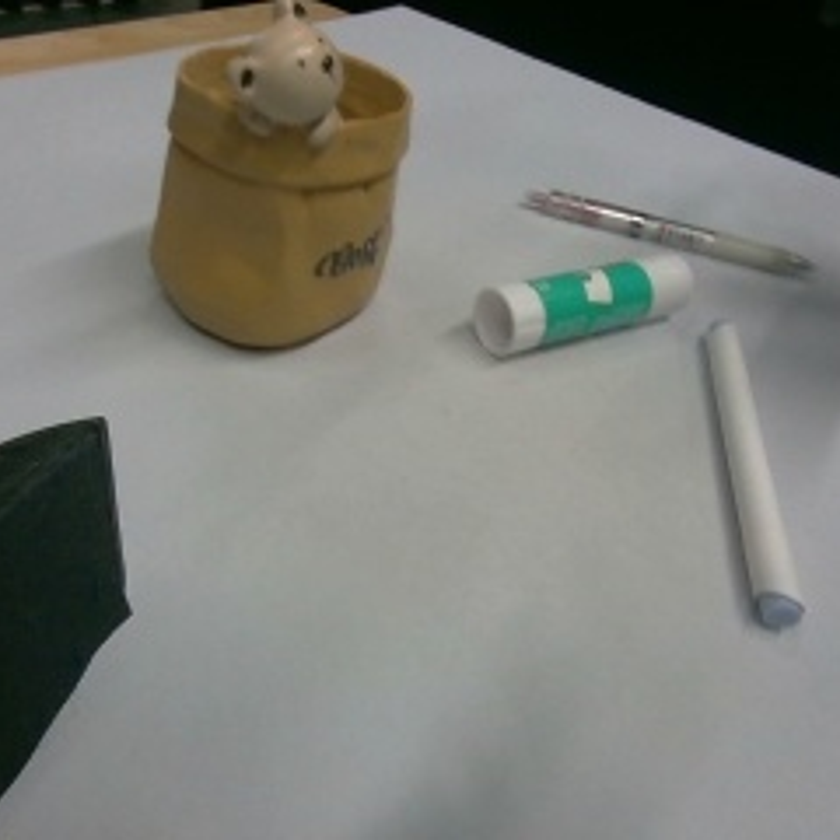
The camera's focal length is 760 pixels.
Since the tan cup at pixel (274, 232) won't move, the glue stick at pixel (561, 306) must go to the left in the image to meet it.
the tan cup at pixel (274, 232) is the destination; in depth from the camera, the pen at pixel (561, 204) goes closer
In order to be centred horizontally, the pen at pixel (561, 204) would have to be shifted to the left.
